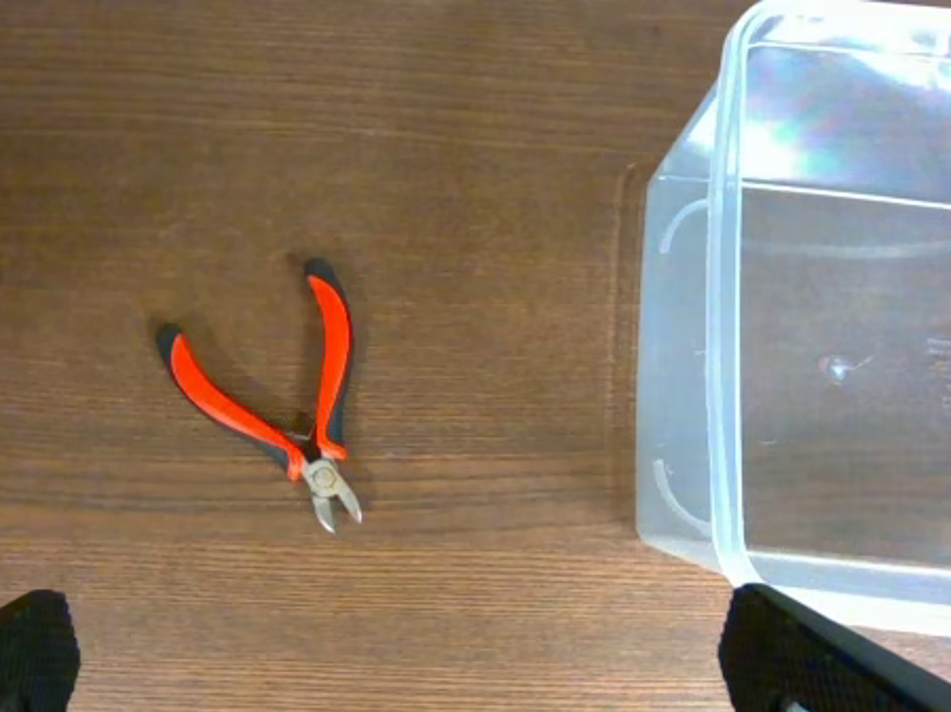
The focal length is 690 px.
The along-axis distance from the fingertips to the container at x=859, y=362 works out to 19.7 cm.
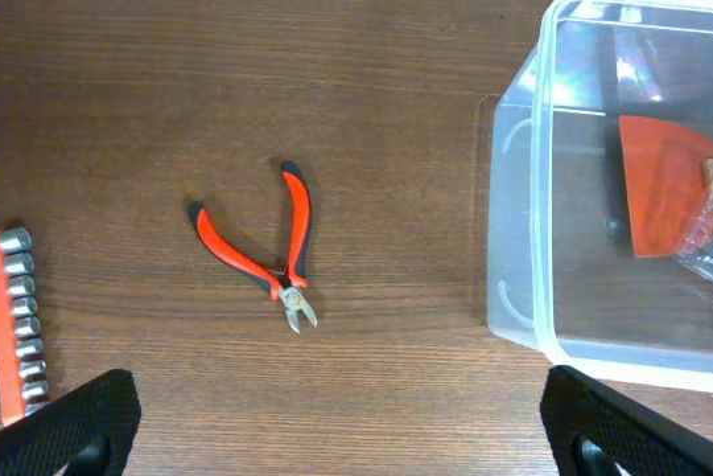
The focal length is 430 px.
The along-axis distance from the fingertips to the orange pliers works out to 16.4 cm.
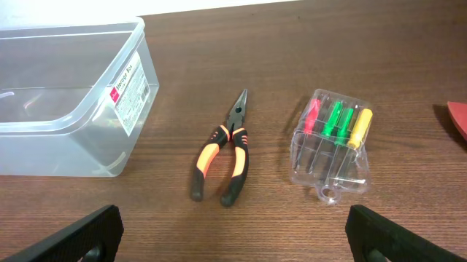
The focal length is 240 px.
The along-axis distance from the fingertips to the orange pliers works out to 18.0 cm.
